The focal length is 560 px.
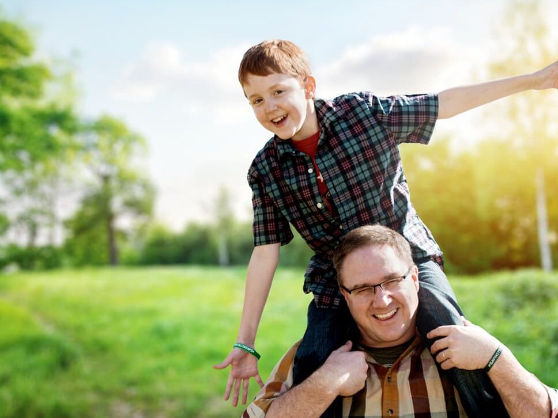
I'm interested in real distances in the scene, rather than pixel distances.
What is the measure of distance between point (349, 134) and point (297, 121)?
0.88ft

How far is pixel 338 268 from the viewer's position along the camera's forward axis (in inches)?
94.6

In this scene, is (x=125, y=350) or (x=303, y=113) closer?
(x=303, y=113)

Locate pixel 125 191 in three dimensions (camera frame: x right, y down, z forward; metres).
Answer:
(-7.59, -0.87, 27.97)

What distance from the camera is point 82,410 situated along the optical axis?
354 inches

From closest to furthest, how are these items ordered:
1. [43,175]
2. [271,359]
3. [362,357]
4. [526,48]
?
[362,357]
[271,359]
[526,48]
[43,175]

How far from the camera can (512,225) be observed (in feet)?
62.9

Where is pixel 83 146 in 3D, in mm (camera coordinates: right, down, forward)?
(-7839, -2506, 22627)

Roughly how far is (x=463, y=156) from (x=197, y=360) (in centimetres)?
1528

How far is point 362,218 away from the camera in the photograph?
2468 millimetres

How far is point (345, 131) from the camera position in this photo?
248 cm

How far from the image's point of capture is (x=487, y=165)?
1748 centimetres

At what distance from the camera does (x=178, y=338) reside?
1183cm

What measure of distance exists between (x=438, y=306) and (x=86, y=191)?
2587 cm

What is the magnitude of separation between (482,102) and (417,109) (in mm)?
278

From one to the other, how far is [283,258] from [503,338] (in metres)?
18.7

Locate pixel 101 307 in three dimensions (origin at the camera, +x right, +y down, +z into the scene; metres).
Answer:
(-4.90, 2.72, 15.61)

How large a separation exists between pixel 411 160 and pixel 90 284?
43.1 feet

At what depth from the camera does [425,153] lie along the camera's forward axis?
74.3ft

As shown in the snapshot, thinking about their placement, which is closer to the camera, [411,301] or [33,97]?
[411,301]

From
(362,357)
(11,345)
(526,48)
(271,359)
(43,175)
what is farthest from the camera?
(43,175)

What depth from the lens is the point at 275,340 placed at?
10.4 meters

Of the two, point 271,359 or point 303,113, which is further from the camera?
point 271,359
